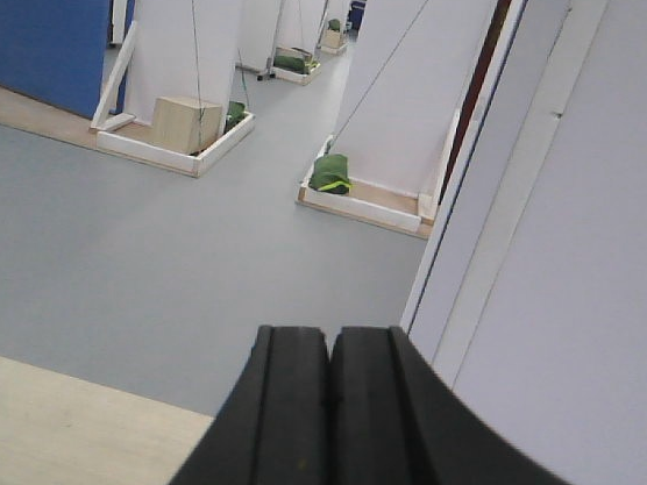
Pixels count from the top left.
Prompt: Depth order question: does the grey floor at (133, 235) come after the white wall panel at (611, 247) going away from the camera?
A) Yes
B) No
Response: A

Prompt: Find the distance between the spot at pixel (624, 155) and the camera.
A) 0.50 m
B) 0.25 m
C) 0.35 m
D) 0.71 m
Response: A

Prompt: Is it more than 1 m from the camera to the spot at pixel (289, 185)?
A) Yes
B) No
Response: A

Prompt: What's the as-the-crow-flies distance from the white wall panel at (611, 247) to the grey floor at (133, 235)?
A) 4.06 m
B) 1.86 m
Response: B

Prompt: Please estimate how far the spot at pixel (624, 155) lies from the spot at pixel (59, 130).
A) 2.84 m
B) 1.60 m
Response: A

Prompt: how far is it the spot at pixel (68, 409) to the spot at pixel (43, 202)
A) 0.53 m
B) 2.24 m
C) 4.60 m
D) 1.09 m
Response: D

